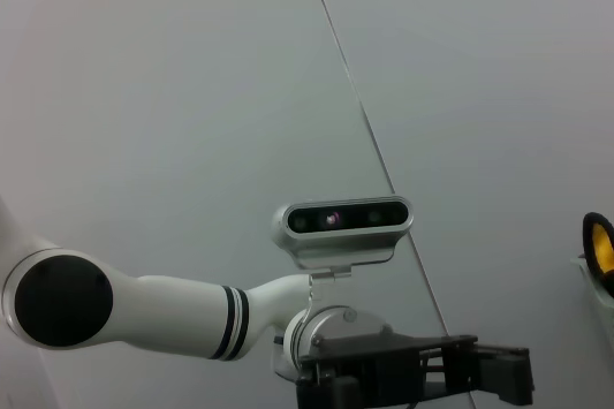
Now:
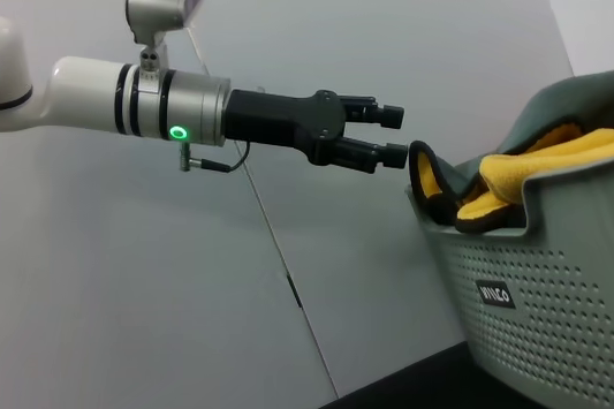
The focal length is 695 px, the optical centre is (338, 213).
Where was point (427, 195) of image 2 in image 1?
[605, 269]
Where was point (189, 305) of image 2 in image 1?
hidden
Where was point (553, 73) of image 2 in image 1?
out of view
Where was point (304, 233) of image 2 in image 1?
[465, 298]
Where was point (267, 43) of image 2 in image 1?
[431, 111]
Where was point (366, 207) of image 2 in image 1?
[530, 274]
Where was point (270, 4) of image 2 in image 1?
[434, 73]
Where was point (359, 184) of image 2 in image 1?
[523, 250]
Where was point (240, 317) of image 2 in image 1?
hidden
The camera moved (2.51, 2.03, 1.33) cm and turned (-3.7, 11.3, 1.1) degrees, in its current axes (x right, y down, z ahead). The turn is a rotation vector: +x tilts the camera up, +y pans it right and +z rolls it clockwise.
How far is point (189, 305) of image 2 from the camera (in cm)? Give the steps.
Match in image 1: hidden, so can't triangulate
Estimated depth ≈ 74.1 cm
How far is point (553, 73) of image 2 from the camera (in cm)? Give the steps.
Match in image 1: out of view, so can't triangulate
Estimated depth ≈ 84.8 cm
